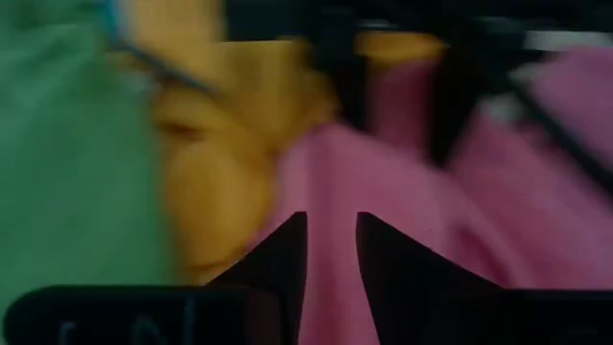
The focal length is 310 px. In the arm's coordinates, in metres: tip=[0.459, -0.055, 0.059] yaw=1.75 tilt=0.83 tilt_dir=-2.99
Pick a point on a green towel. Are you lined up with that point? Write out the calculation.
Green towel: pixel (86, 235)
Spot straight below the gripper: (328, 256)
Error right in the picture ≈ -0.097 m
Error up in the picture ≈ 0.000 m
Picture right, in the arm's axes = (cos(yaw), sin(yaw)) = (cos(1.75), sin(1.75)) = (-0.178, 0.984)
Picture up, in the arm's axes = (-sin(yaw), cos(yaw)) = (-0.984, -0.178)
Move = error right × picture right + error up × picture up = -0.097 × (-0.178, 0.984) + 0.000 × (-0.984, -0.178) = (0.017, -0.095) m
Goal = tip + move = (0.459, -0.055) + (0.017, -0.095) = (0.476, -0.150) m
Distance to move = √(0.017² + (-0.095)²) = 0.097 m
Lined up (within 0.02 m)? 0.097 ≥ 0.02, so no
